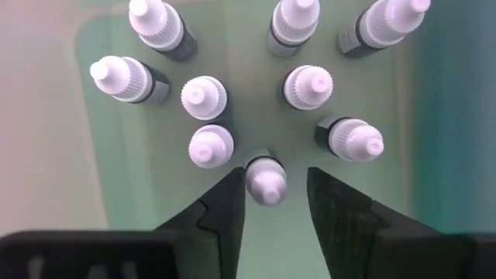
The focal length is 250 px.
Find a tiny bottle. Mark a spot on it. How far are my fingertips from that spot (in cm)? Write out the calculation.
Where the fingertips would meet: at (271, 182), depth ~ 10.9 cm
Tiny bottle: at (126, 80), depth ~ 9.3 cm
Ahead = object depth - fingertip depth = 9.3 - 10.9 = -1.6 cm
Right of the fingertips ~ -5.5 cm
Down from the fingertips ~ -4.0 cm
Total distance = sqrt(ahead**2 + right**2 + down**2) = sqrt((-1.6)**2 + (-5.5)**2 + (-4.0)**2) = 7.0 cm
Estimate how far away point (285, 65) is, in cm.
13.1
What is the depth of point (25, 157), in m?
0.139
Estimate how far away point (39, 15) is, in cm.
13.0
